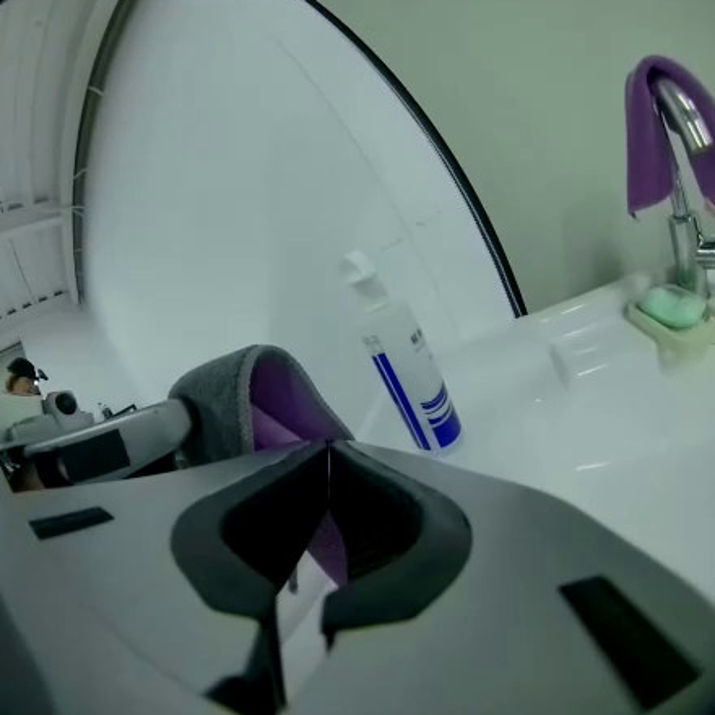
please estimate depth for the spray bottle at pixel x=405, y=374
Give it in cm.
Around 22.9 cm.
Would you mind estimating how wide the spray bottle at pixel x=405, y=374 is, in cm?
Around 5.6 cm.
